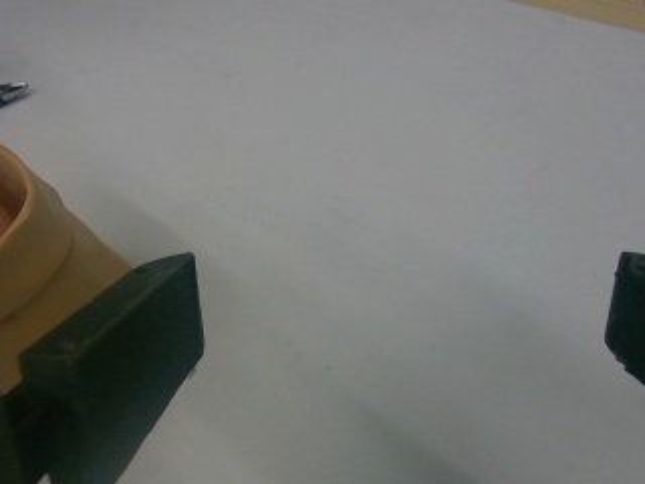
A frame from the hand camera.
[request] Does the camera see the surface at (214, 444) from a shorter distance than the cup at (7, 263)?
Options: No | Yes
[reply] No
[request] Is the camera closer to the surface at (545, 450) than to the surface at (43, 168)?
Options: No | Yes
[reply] Yes
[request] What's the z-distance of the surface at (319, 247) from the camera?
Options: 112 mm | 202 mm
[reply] 202 mm
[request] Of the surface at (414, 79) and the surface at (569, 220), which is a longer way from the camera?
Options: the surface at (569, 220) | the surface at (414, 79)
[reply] the surface at (414, 79)
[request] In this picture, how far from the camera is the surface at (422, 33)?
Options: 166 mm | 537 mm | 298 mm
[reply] 298 mm
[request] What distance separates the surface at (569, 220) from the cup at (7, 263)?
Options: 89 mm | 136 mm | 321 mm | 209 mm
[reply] 209 mm
